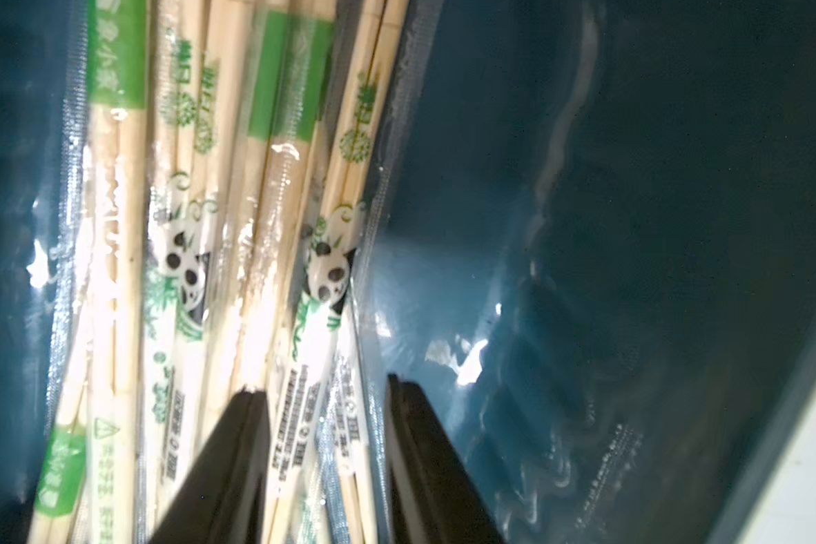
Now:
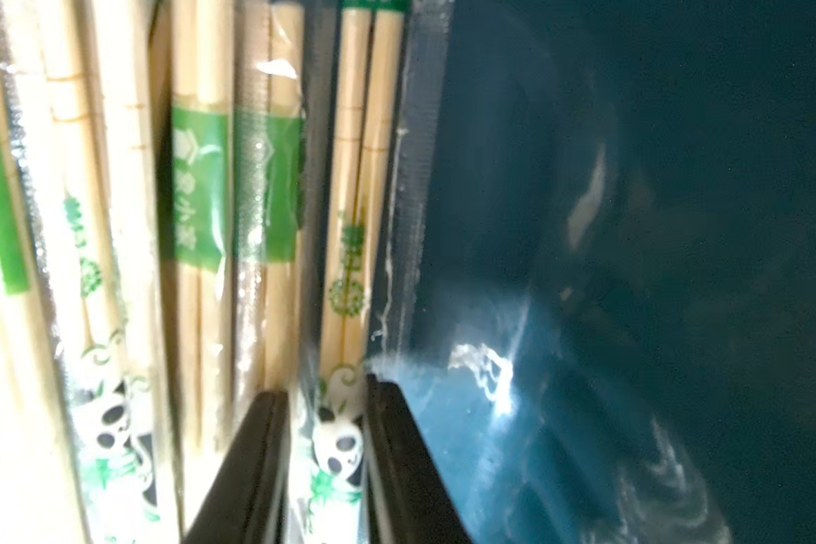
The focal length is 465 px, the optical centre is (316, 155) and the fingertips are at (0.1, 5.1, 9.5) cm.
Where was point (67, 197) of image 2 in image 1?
[182, 39]
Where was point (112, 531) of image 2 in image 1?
[161, 348]
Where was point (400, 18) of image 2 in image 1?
out of view
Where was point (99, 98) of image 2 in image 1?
out of view
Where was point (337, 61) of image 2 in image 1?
out of view
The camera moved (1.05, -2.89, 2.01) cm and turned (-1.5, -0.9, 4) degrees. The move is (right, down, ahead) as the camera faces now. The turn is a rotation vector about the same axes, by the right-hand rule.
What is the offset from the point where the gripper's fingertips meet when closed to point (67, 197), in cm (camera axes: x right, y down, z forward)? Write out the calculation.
Match in image 1: (182, 39)
Lens distortion: small, but non-square pixels can throw off triangulation
Estimated depth ≈ 8.0 cm
Right of the camera = (x - centre x) · depth / focal length = (67 - 316) · 8.0 / 465 = -4.3 cm
Down from the camera = (y - centre y) · depth / focal length = (197 - 155) · 8.0 / 465 = 0.7 cm
Offset = (right, down, depth) - fingertips = (-4.3, 0.7, 8.0) - (0.1, 5.1, 9.5) = (-4.4, -4.4, -1.5) cm
Would the fingertips close on that exact spot? no
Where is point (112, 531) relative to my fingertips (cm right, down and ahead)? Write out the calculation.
Match in image 1: (161, 348)
Lens distortion: small
Corrected for the turn = (161, 348) rotated by (1.5, 0.9, -4) degrees = (184, 343)
Shift in y = 343 - 531 = -188 px
Pixels from centre = 343 - 155 = 188 px
Depth = (focal length · move down - pixels from centre · move ahead) / shift = (465 · (-2.89) - 188 · 2.01) / (-188) = (-1343.85 - 377.88) / (-188) = -1721.73 / (-188) = 9.2 cm
Right of the camera ≈ -4.1 cm
Down from the camera ≈ 6.9 cm
Offset = (right, down, depth) - fingertips = (-4.1, 6.9, 9.2) - (0.1, 5.1, 9.5) = (-4.2, 1.8, -0.3) cm
Would the fingertips close on that exact spot? maybe
